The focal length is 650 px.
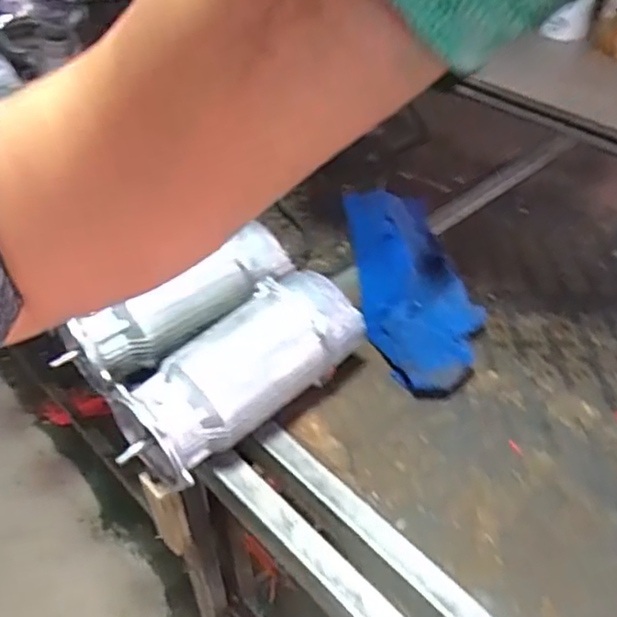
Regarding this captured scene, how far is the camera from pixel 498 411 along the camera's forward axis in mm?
799

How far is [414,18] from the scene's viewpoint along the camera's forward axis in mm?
141

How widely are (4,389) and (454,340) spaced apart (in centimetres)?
160.1

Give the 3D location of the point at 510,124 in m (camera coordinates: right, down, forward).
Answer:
(0.420, -0.383, 1.345)

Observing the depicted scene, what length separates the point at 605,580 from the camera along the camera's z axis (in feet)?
2.07

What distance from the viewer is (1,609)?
54.79 inches

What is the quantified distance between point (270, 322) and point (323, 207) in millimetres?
429

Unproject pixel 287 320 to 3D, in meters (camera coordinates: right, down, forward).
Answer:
(-0.024, 0.015, 0.765)

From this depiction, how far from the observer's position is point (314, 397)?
2.732ft

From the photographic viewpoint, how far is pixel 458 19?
0.14 m

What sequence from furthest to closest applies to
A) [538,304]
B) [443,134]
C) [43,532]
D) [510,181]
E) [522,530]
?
[43,532], [443,134], [510,181], [538,304], [522,530]

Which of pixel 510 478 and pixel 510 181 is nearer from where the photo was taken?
pixel 510 478

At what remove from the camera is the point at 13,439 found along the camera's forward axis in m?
1.76

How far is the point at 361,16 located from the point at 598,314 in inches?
35.75

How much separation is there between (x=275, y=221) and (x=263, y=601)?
0.85 metres

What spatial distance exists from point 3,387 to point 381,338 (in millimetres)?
1513

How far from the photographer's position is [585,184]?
1.21 m

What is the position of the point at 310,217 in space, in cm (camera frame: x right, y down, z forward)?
(0.4, -16.2, 114.3)

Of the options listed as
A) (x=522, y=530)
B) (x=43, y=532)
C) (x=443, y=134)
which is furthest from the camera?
(x=43, y=532)

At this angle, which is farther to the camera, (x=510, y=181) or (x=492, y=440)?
(x=510, y=181)

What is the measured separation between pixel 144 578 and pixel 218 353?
998 millimetres

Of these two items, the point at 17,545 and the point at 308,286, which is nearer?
the point at 308,286

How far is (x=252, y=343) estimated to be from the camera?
2.448ft
